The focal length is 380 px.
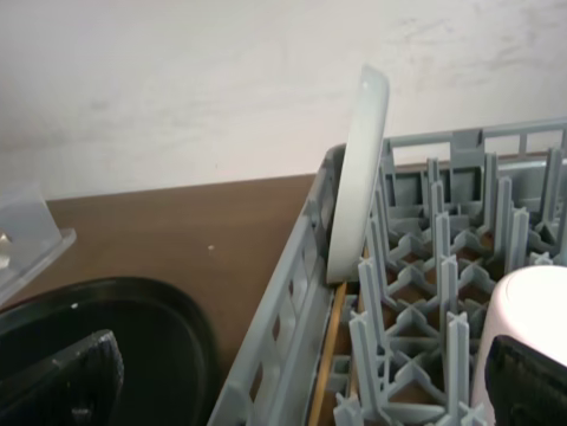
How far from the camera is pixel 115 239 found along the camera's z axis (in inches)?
23.54

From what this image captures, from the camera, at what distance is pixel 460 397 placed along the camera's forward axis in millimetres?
227

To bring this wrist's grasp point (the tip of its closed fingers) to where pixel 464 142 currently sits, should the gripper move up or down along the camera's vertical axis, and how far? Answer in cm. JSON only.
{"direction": "up", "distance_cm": 11.1}

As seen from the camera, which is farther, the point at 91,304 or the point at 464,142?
the point at 91,304

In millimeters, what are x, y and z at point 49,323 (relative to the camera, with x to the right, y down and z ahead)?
(-261, 123, 438)

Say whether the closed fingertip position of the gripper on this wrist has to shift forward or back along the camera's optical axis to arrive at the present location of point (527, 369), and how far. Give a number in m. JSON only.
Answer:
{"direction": "back", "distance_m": 0.019}

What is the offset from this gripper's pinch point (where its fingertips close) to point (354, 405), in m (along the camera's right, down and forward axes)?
(0.029, 0.054, 0.081)

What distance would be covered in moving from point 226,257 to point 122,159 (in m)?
0.38

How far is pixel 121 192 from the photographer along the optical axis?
2.560ft

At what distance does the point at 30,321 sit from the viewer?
1.471 feet

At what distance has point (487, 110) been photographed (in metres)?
0.53

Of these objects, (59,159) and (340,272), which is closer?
(340,272)

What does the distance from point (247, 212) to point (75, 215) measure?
364mm

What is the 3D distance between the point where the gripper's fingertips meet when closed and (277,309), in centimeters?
14.3

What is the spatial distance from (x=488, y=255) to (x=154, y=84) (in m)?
0.56

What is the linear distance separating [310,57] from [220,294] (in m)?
0.36

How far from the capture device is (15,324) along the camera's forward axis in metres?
0.45

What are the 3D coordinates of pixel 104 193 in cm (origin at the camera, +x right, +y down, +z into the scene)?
(-36.3, -4.0, 79.5)

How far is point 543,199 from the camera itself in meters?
0.38

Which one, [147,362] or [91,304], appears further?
[91,304]

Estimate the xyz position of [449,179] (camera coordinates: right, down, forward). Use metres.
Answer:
(0.188, -0.038, 0.423)

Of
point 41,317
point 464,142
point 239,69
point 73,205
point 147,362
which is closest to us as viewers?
point 147,362

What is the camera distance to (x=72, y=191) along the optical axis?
2.678ft

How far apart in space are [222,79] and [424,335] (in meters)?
0.48

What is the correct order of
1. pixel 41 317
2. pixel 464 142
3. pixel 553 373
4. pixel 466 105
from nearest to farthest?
1. pixel 553 373
2. pixel 464 142
3. pixel 41 317
4. pixel 466 105

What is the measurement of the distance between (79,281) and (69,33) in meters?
0.41

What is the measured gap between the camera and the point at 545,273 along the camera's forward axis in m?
0.19
